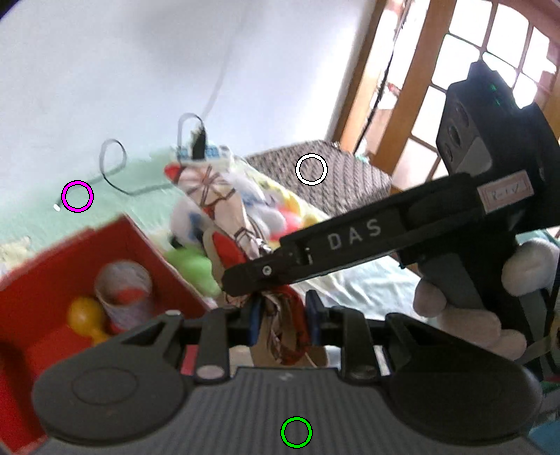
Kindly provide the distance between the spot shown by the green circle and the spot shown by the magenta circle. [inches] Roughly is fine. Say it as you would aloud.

Twenty-seven inches.

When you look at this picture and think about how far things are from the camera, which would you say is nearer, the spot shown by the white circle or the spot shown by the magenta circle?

The spot shown by the magenta circle.

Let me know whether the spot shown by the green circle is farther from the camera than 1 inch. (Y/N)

Y.

